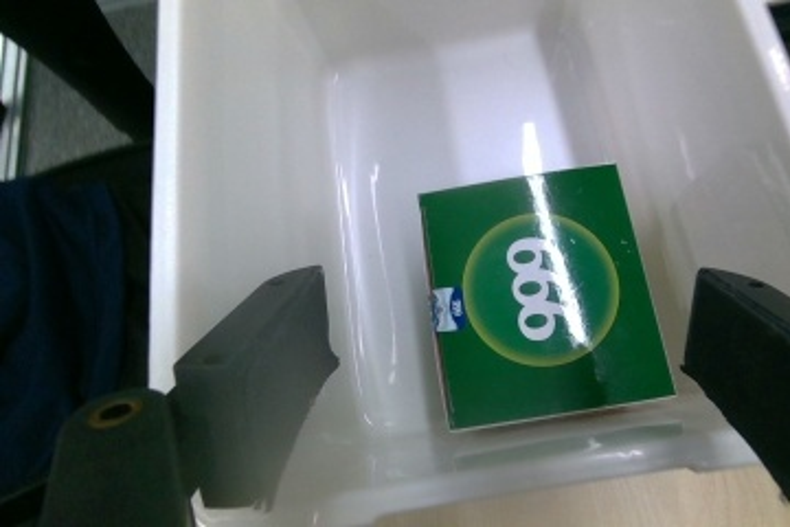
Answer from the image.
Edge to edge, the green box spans 7 cm.
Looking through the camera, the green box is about 16 cm away.
